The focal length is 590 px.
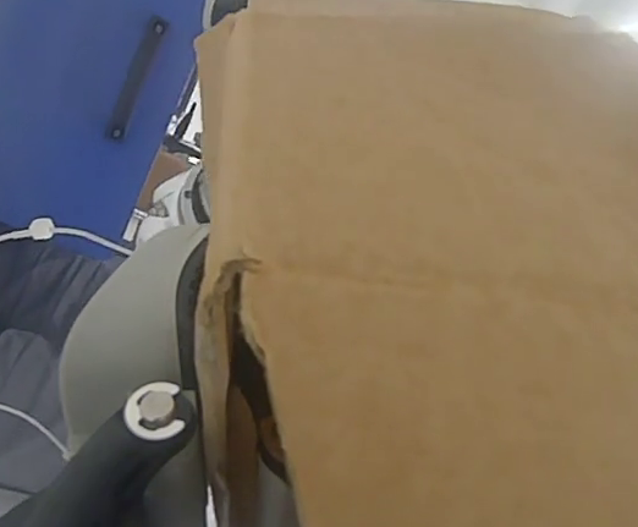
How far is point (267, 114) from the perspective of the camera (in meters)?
0.104

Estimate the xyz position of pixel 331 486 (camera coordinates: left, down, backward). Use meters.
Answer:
(-0.002, 0.025, -0.067)

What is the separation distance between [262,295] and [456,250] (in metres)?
0.031

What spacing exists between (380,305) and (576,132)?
5.9cm

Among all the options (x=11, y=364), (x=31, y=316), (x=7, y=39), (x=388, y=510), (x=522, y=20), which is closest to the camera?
(x=388, y=510)

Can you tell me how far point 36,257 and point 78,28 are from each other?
0.400 meters

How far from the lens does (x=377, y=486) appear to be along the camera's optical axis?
68mm

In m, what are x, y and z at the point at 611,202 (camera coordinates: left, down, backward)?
(-0.049, -0.010, -0.104)

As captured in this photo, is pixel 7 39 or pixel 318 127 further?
pixel 7 39

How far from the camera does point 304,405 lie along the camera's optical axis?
0.072m

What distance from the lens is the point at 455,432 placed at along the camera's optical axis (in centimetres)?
7.3

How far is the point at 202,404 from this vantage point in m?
0.090

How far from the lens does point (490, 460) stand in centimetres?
7.2

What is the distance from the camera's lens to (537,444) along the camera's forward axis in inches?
2.92

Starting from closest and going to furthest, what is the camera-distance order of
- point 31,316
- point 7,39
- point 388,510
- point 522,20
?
1. point 388,510
2. point 522,20
3. point 7,39
4. point 31,316

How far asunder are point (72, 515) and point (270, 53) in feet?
0.292

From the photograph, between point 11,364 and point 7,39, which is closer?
point 7,39

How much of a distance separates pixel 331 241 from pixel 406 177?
0.020m

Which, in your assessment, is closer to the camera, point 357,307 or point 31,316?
point 357,307

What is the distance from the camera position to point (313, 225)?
0.292 ft

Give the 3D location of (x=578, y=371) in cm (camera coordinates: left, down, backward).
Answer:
(-3.4, 1.4, -8.2)

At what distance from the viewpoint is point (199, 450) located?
0.087 metres
